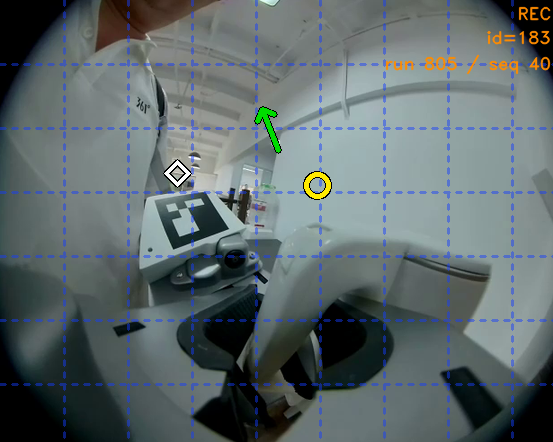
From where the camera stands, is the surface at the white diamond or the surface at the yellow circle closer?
surface at the yellow circle
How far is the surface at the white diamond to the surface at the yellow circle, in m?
6.57
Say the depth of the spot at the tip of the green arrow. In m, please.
2.29
